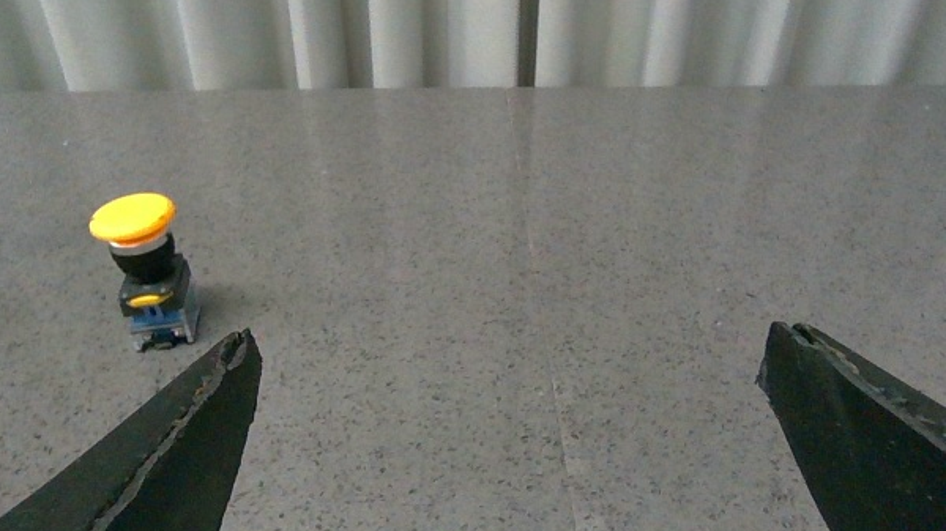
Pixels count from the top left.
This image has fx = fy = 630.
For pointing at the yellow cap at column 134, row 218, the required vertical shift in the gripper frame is down.
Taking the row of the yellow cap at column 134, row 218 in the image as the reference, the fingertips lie below it.
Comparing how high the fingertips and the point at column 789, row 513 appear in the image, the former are higher.
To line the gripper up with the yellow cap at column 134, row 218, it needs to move 15.6 centimetres left.
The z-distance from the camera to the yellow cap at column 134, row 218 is 29.9 centimetres.
